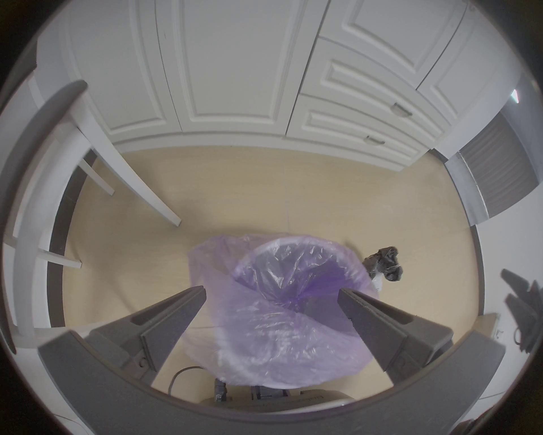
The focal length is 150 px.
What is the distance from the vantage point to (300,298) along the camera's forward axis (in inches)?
10.03

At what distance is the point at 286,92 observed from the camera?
0.363 metres

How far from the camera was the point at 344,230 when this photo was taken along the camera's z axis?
510mm

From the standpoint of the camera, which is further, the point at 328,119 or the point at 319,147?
the point at 319,147

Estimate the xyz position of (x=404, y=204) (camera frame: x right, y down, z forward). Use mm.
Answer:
(740, -74, 640)

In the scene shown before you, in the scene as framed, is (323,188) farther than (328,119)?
Yes

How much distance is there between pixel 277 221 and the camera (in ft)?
1.584

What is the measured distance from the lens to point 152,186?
454 millimetres

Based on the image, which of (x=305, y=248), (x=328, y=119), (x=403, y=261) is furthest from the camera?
(x=403, y=261)

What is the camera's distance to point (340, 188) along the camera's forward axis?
0.585m

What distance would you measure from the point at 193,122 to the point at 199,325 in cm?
65.4

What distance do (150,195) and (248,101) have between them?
39.5 cm

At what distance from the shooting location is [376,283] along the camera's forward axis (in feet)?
1.274

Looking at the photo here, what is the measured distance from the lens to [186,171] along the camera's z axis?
49.9cm

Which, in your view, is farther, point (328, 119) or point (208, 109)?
point (328, 119)

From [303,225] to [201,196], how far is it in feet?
1.196

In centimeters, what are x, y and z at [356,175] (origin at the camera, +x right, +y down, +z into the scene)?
(41.5, -21.0, 63.8)

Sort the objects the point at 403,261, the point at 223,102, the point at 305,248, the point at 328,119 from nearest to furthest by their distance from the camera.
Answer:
the point at 305,248, the point at 223,102, the point at 328,119, the point at 403,261

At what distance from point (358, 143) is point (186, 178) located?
2.386 feet

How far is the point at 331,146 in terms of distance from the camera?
58.9cm

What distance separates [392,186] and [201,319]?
3.437 feet

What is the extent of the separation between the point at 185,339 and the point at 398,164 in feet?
4.080

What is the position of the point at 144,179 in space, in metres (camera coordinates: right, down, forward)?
(-0.504, -0.155, 0.459)
